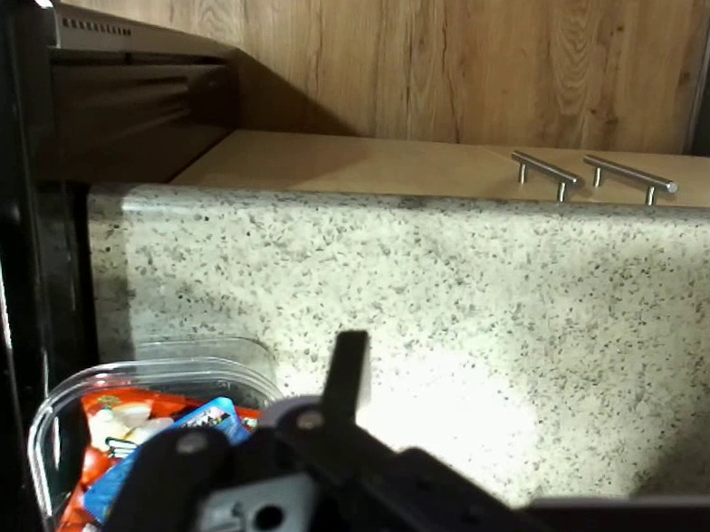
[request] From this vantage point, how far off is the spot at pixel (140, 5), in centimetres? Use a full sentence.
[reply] The distance from the camera to the spot at pixel (140, 5) is 112.8 centimetres.
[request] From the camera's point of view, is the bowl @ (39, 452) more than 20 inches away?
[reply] No
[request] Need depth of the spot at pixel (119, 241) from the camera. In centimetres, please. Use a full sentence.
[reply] Seen from the camera, the spot at pixel (119, 241) lies at a depth of 39.7 centimetres.
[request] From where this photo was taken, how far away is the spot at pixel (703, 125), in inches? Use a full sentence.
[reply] From the viewpoint of this photo, the spot at pixel (703, 125) is 46.3 inches away.
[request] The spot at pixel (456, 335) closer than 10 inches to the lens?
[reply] No
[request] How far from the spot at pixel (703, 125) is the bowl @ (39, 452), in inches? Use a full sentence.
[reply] The real-world distance between the bowl @ (39, 452) and the spot at pixel (703, 125) is approximately 47.2 inches.
